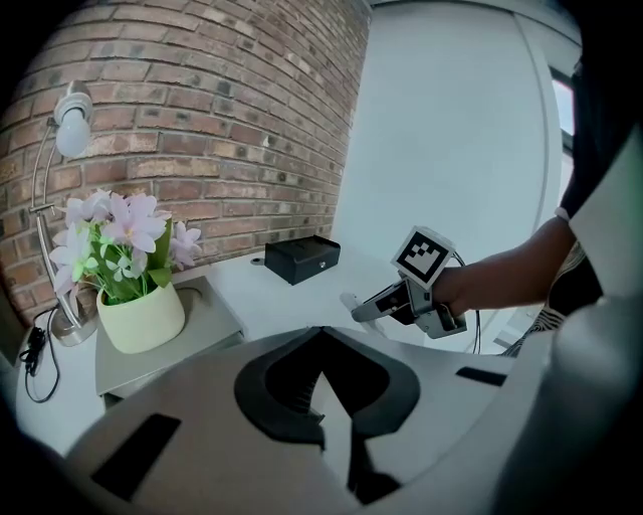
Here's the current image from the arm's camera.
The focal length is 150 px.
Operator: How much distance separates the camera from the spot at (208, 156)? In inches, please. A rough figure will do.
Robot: approximately 12 inches
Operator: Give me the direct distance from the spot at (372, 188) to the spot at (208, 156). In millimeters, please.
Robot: approximately 750 millimeters
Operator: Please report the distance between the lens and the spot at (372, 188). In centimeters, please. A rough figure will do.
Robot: approximately 77 centimeters
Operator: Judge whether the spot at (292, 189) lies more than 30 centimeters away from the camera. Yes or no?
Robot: yes
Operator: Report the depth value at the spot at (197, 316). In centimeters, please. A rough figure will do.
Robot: approximately 20 centimeters
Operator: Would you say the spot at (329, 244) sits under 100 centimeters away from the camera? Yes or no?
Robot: yes
